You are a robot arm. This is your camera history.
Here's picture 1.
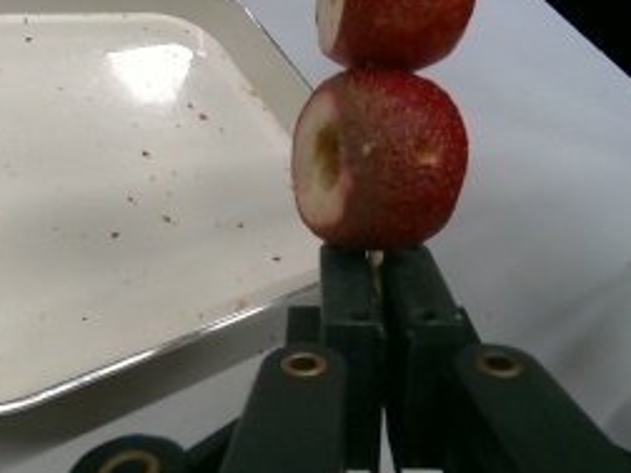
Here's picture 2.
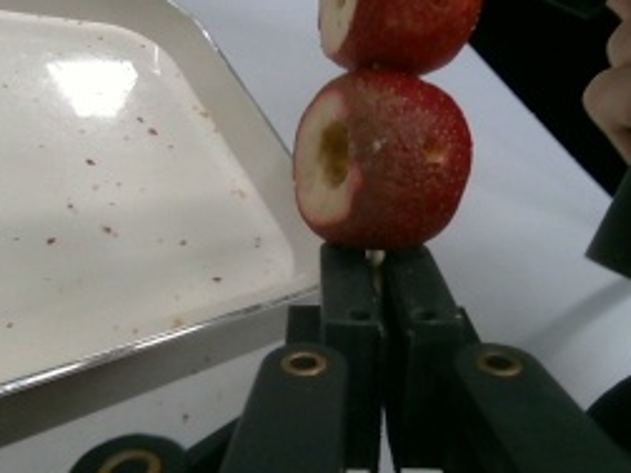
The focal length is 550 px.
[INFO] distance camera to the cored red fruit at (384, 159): 8 centimetres
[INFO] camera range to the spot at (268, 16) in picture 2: 31 centimetres
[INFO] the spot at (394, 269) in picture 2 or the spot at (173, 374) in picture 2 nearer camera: the spot at (394, 269) in picture 2
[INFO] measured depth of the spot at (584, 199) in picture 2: 39 centimetres
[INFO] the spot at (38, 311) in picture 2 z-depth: 13 centimetres
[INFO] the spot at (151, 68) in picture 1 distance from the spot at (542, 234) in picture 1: 17 centimetres
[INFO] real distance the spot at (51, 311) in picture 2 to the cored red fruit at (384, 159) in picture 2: 10 centimetres
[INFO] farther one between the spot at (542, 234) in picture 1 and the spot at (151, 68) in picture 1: the spot at (542, 234) in picture 1
